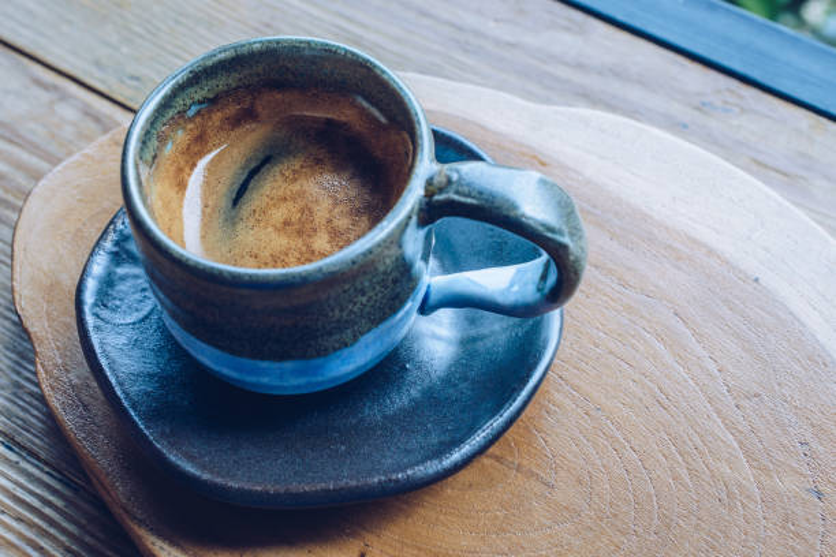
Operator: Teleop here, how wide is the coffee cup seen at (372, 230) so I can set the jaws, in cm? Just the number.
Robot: 8
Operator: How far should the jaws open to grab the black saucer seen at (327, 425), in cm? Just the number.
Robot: 11
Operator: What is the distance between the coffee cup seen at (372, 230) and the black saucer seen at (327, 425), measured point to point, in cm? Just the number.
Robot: 6
